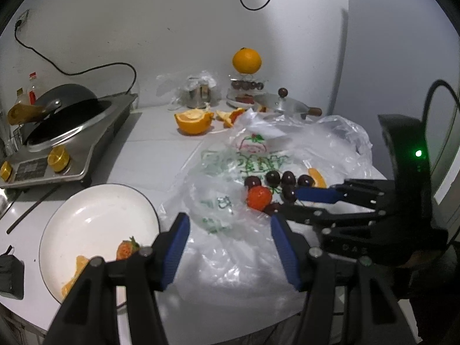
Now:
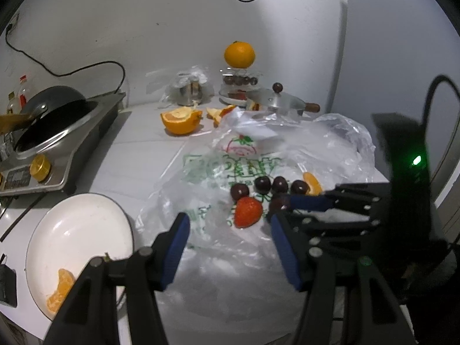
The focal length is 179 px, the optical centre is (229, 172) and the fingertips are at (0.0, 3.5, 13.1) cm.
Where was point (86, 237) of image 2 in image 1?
[105, 226]
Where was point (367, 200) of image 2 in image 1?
[374, 194]
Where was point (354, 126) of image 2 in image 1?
[353, 127]
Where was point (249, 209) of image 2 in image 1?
[262, 197]
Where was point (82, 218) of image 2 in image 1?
[100, 208]
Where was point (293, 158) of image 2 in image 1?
[299, 156]
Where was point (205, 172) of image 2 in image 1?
[219, 168]
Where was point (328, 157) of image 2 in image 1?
[330, 155]
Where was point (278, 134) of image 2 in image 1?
[286, 134]
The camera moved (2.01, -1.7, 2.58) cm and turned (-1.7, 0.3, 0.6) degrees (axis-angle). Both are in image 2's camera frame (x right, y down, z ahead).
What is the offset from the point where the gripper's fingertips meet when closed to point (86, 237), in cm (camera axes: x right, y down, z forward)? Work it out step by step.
Same point in image 1: (105, 226)
Lens distortion: too large to triangulate
Depth by eye ≈ 16.6 cm
Right of the camera ≈ -18.5 cm
Down from the camera ≈ 8.5 cm
From the fingertips = (right, down, depth) − fingertips = (-18.5, 8.5, 16.6) − (0.0, 3.5, 13.1) = (-18.5, 5.0, 3.5) cm
Between the fingers? no
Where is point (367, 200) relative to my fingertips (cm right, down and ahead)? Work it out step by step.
Same point in image 1: (374, 194)
Lens distortion: too large to triangulate
Depth by eye ≈ 13.5 cm
Right of the camera ≈ 13.6 cm
Down from the camera ≈ 2.8 cm
From the fingertips = (right, down, depth) − fingertips = (13.6, 2.8, 13.5) − (0.0, 3.5, 13.1) = (13.6, -0.7, 0.4) cm
Between the fingers? no
